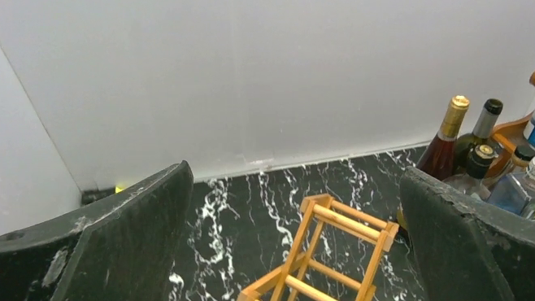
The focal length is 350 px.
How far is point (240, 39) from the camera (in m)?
0.68
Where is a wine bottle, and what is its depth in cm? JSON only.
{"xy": [488, 117], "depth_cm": 60.4}
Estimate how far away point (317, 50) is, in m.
0.73
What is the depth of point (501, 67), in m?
0.89
